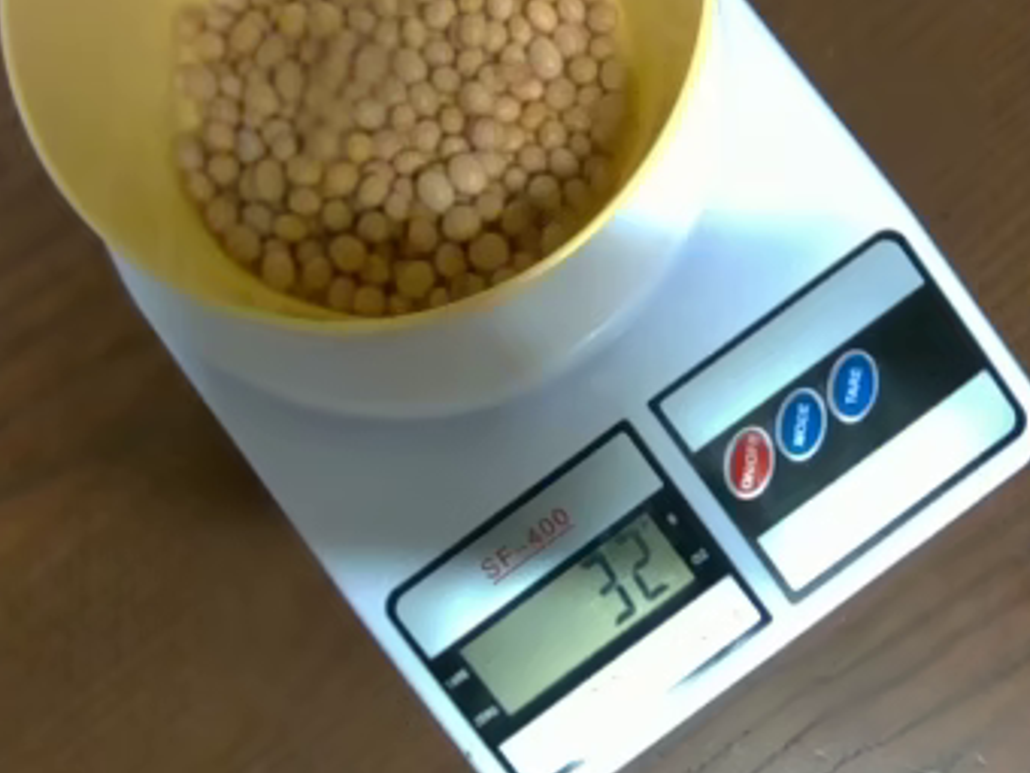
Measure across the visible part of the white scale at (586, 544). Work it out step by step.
Actual span ~ 15.1 cm
Opposite edges: (319, 554), (869, 162)
Span in the image = sqrt((869 - 319)**2 + (554 - 162)**2) = 675 px
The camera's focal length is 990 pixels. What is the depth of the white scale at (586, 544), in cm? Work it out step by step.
Depth = focal length * actual span / span in the image = 990 * 15.1 / 675 = 22.1 cm
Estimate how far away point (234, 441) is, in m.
0.244
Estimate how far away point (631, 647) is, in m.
0.221
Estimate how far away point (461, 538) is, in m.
0.218
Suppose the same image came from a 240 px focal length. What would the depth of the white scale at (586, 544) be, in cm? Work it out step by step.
Depth = focal length * actual span / span in the image = 240 * 15.1 / 675 = 5.4 cm
